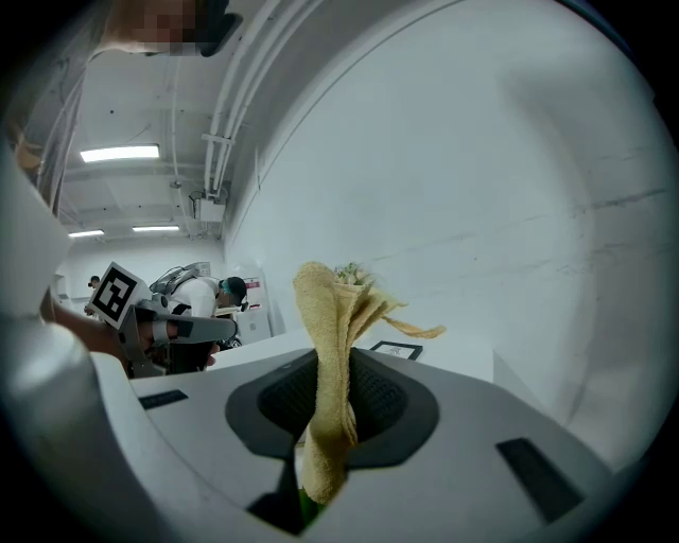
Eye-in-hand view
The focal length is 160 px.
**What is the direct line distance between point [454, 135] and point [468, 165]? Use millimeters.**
114

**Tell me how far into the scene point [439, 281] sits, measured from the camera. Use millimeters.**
418

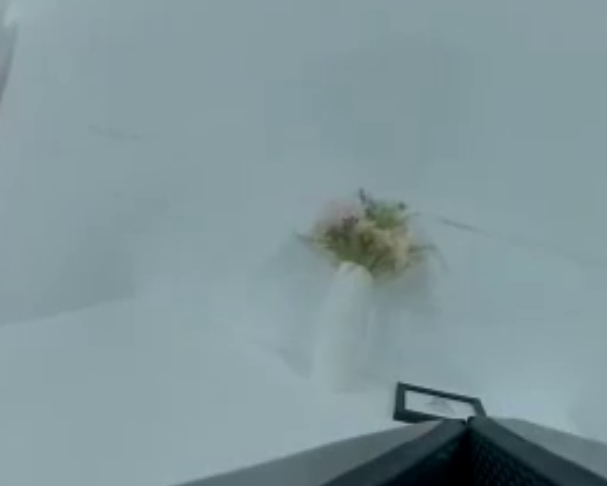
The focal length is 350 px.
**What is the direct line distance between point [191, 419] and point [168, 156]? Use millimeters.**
531

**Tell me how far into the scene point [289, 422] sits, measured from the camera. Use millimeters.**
461

